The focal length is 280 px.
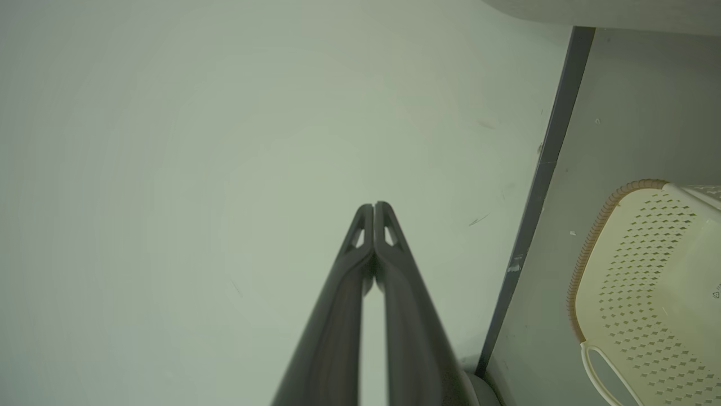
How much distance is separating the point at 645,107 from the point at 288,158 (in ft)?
1.928

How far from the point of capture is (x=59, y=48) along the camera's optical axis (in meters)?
0.381

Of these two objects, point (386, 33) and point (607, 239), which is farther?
point (386, 33)

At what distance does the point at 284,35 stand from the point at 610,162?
1.917 ft

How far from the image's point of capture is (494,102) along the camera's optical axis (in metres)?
0.518

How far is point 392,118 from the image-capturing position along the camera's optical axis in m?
0.517

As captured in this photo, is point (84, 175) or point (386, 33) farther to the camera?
point (84, 175)

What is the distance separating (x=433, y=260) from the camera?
75.1 centimetres

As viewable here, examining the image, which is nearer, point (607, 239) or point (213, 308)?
point (607, 239)

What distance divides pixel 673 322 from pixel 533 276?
1.180 ft

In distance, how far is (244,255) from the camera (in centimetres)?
66.4

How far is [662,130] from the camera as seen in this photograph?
382 millimetres

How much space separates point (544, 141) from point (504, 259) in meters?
0.352

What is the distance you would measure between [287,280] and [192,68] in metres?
0.522

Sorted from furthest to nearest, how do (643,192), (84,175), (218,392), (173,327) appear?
(218,392)
(173,327)
(84,175)
(643,192)

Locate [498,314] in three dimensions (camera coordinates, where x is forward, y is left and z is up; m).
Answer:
(0.928, -0.456, -0.375)

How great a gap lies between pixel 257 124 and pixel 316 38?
177 mm

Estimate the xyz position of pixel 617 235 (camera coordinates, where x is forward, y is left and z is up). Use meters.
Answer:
(0.355, -0.334, -0.044)

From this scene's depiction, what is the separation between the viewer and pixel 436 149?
1.843ft

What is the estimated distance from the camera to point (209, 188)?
1.811 feet

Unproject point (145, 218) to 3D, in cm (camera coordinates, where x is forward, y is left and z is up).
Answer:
(56.7, 44.9, -3.4)

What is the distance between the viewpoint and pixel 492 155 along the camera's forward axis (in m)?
0.582

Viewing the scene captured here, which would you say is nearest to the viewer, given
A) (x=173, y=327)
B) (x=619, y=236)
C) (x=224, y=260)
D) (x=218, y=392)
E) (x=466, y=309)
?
(x=619, y=236)
